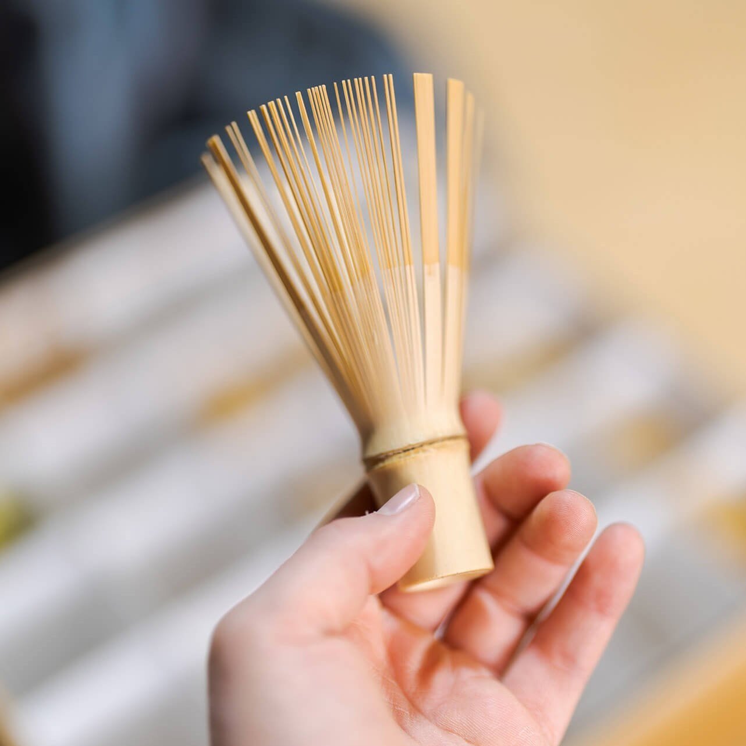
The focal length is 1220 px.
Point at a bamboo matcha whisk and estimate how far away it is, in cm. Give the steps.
Pixel: (373, 282)
Endpoints: (318, 88), (455, 576)
Span in pixels = √((455 - 318)² + (576 - 88)²) = 507 px
Actual span ≈ 10.8 cm
Distance = focal length × actual span / span in pixels = 1220 × 10.8 / 507 = 26.0 cm
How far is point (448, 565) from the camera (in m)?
0.26
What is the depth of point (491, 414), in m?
0.31
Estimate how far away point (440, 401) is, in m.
0.26
